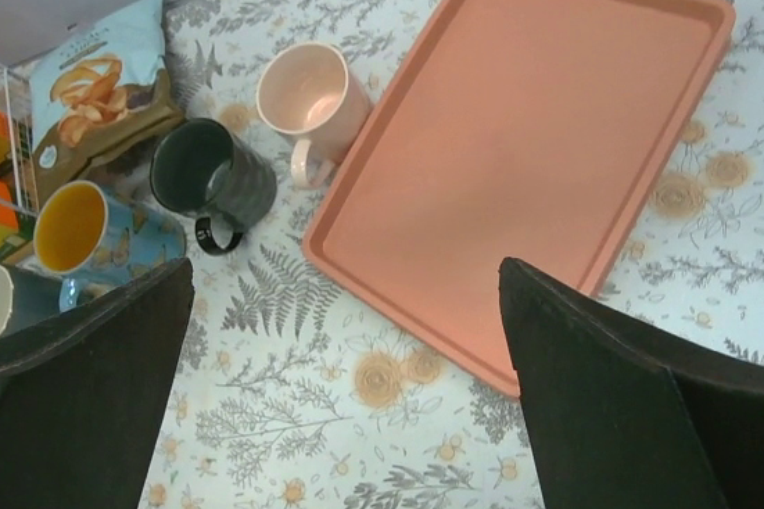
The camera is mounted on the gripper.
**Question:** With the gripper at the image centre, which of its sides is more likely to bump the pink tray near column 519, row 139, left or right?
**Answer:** right

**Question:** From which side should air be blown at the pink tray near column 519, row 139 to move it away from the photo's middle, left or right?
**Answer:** left

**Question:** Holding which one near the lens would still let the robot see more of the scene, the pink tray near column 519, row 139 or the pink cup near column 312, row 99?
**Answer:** the pink cup

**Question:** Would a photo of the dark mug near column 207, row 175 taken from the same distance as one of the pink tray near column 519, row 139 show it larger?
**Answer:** no

